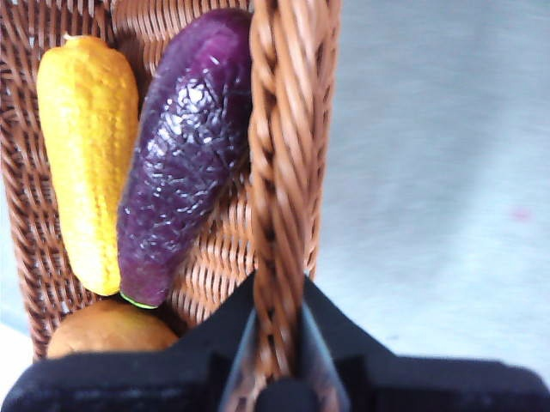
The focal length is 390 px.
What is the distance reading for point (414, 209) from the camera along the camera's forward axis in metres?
0.300

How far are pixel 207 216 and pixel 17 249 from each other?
0.125 m

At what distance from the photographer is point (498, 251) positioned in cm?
29.2

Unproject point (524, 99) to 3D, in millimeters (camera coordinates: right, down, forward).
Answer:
(171, -75, 275)

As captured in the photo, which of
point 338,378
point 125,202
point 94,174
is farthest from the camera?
point 94,174

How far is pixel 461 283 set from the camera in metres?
0.301

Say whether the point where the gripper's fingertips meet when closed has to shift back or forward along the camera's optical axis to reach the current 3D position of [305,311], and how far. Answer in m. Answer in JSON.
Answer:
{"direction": "back", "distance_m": 0.032}

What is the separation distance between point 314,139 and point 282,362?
60mm

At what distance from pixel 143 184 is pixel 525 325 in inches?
11.61

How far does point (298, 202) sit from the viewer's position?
3.89 inches

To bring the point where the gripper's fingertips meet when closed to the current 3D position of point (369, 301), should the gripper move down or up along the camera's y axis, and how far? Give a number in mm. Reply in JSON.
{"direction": "down", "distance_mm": 54}

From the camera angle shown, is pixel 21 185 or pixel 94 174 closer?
pixel 94 174

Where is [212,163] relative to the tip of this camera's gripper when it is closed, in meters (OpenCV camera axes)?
(-0.026, -0.041, 0.010)

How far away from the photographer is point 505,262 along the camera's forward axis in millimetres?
292

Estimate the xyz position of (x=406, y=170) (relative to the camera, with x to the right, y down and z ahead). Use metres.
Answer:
(0.095, -0.026, 0.298)

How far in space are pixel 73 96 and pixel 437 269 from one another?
270 mm

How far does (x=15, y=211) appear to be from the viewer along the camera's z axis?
0.694 feet

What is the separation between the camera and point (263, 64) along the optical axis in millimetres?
95

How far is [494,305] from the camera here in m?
0.298

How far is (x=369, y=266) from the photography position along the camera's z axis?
314 mm

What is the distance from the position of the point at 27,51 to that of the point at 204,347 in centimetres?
20.2

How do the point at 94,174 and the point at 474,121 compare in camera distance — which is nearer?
the point at 94,174

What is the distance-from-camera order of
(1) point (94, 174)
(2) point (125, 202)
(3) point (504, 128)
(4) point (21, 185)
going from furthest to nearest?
(3) point (504, 128) → (4) point (21, 185) → (1) point (94, 174) → (2) point (125, 202)

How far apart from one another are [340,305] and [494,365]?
0.270 metres

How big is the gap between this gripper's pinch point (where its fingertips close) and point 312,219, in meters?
0.040

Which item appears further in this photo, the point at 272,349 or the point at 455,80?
the point at 455,80

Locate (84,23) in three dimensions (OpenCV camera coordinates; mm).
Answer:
(-106, -98, 210)
